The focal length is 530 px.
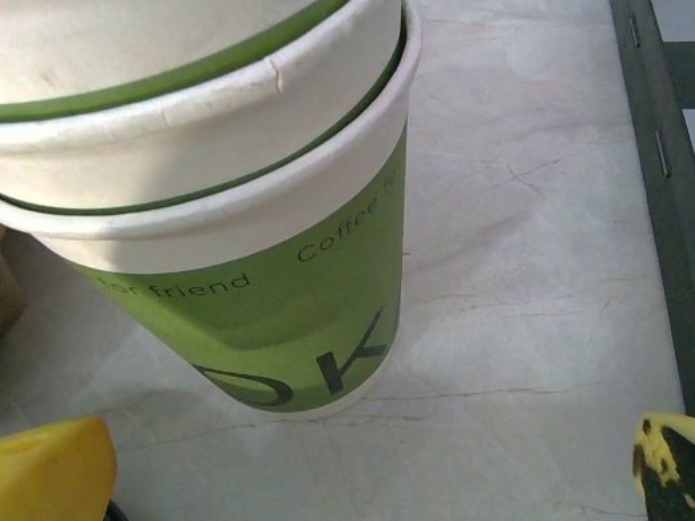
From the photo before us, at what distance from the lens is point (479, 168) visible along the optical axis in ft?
0.72

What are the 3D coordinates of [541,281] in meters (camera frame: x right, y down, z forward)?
(0.069, 0.007, 0.183)

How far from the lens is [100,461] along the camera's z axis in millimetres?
92

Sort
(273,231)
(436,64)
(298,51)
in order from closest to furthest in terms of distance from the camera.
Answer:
1. (298,51)
2. (273,231)
3. (436,64)

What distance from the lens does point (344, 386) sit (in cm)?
15.2

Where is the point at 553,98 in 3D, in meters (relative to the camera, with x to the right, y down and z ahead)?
(0.097, -0.076, 0.241)

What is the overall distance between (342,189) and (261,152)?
19mm

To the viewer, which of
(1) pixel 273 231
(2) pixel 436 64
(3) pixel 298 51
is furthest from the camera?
(2) pixel 436 64

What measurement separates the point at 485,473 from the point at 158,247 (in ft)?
0.38

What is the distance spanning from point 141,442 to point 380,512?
0.262 feet

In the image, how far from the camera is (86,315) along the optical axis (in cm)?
20.6

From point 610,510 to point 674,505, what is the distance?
0.218 ft

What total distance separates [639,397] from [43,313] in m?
0.21

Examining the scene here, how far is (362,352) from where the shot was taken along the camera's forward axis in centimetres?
14.3

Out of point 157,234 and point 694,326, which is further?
point 694,326

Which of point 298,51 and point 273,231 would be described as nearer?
point 298,51

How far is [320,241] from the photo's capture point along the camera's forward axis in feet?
0.30

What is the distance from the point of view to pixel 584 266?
0.18 metres

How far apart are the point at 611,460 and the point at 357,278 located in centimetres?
9.6

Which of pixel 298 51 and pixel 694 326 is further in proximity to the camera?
pixel 694 326

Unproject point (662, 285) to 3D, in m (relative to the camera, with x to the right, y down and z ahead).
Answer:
(0.107, 0.008, 0.174)

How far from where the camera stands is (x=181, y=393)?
0.18 meters

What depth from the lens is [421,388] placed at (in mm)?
167
